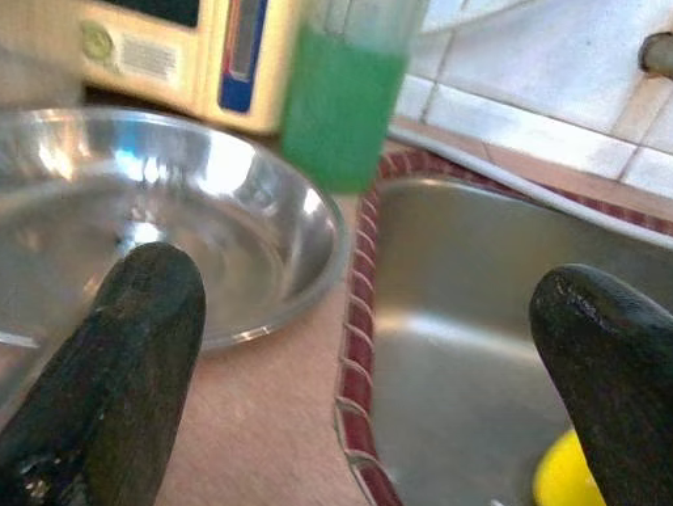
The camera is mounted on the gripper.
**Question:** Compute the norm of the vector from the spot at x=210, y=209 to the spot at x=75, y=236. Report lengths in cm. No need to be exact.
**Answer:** 6 cm

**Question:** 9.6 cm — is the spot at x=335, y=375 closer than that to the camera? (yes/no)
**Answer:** No

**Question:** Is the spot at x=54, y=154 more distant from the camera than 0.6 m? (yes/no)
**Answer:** No

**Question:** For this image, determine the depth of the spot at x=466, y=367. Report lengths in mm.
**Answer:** 446 mm

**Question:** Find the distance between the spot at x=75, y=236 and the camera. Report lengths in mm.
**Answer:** 218 mm

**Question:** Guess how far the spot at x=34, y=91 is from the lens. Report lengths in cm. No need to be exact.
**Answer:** 25 cm

